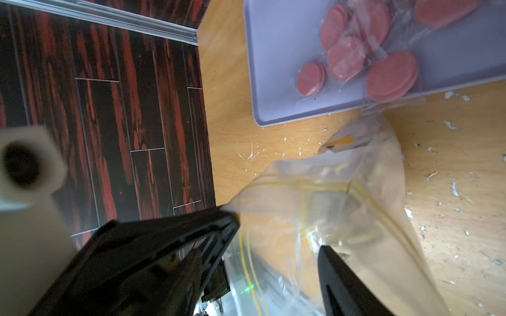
<question>Tell me how to nudge the arm so it's aiming right at the tray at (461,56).</question>
<answer>Right 16.9 centimeters, up 9.2 centimeters.</answer>
<question>The tray: still ahead of the fingertips after they advance 4.4 centimeters in the direction they face?</question>
<answer>Yes.</answer>
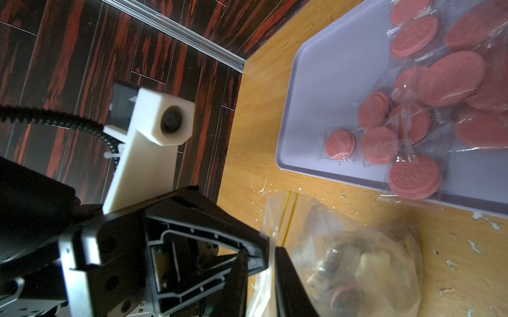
<question>Tell me how to nudge the arm so it's aiming right at the tray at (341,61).</question>
<answer>Right 14.5 centimeters, up 9.0 centimeters.</answer>
<question>The tray: still ahead of the fingertips after they advance 50 centimeters in the direction they face?</question>
<answer>No.</answer>
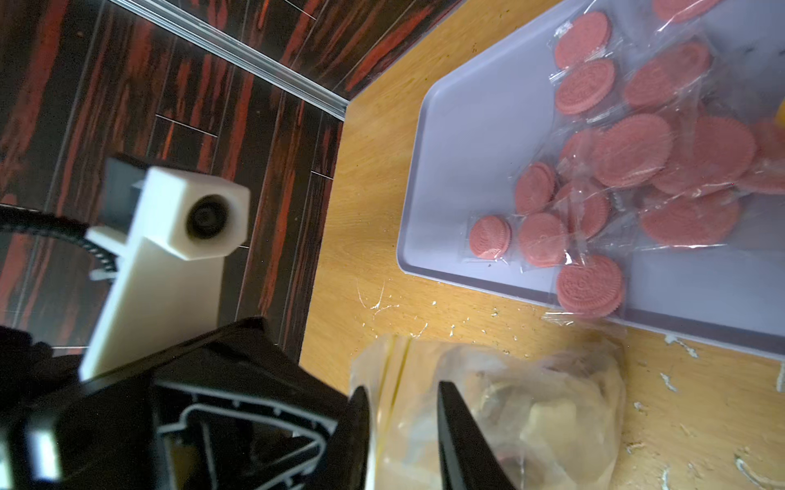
<question>The tray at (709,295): still ahead of the fingertips after they advance 4 centimeters in the direction they face?</question>
<answer>Yes.</answer>
